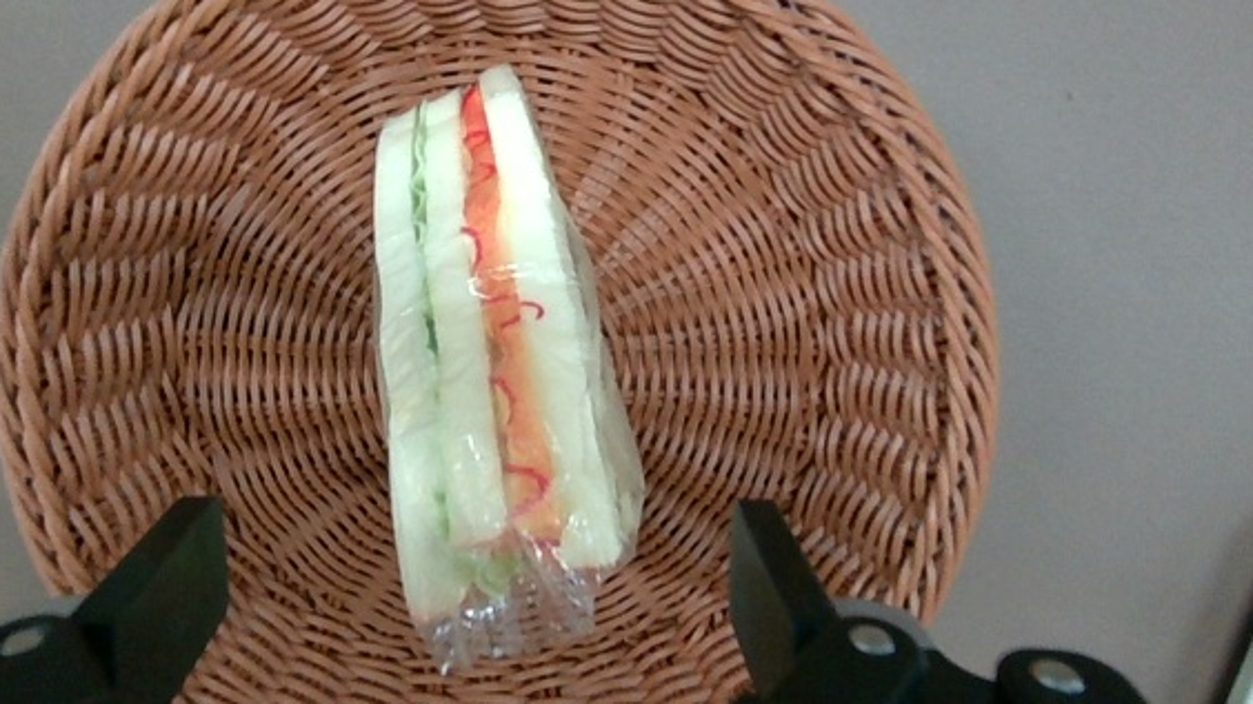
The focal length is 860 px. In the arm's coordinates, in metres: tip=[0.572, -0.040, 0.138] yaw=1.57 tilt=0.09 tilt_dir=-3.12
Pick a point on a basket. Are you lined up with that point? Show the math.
Basket: pixel (121, 249)
Where the gripper would land: (490, 481)
Error right in the image: about -0.120 m
Error up in the image: about 0.042 m
Image right, in the arm's axes = (cos(yaw), sin(yaw)) = (cos(1.57), sin(1.57)) = (0.001, 1.000)
Image up, in the arm's axes = (-sin(yaw), cos(yaw)) = (-1.000, 0.001)
Move = error right * image right + error up * image up = -0.120 * (0.001, 1.000) + 0.042 * (-1.000, 0.001) = (-0.042, -0.120) m
Goal = tip + move = (0.572, -0.040) + (-0.042, -0.120) = (0.530, -0.160) m
Length of the move = sqrt((-0.042)^2 + (-0.120)^2) = 0.127 m
Lined up (within 0.02 m)? 0.127 >= 0.02, so no
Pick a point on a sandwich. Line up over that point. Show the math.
Sandwich: pixel (494, 360)
Where the gripper would land: (490, 481)
Error right in the image: about 0.000 m
Error up in the image: about 0.022 m
Image right, in the arm's axes = (cos(yaw), sin(yaw)) = (cos(1.57), sin(1.57)) = (0.001, 1.000)
Image up, in the arm's axes = (-sin(yaw), cos(yaw)) = (-1.000, 0.001)
Move = error right * image right + error up * image up = 0.000 * (0.001, 1.000) + 0.022 * (-1.000, 0.001) = (-0.022, 0.000) m
Goal = tip + move = (0.572, -0.040) + (-0.022, 0.000) = (0.550, -0.040) m
Length of the move = sqrt((-0.022)^2 + 0.000^2) = 0.022 m
Lined up before moving (within 0.02 m)? 0.022 >= 0.02, so no
